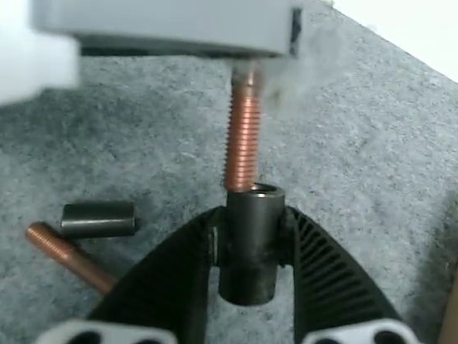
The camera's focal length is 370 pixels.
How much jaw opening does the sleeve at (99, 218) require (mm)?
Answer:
18 millimeters.
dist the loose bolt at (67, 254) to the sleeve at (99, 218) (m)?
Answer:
0.021 meters.
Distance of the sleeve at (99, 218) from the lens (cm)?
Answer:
18.9 centimeters.
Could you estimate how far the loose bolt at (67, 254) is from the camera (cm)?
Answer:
17.9 centimeters.
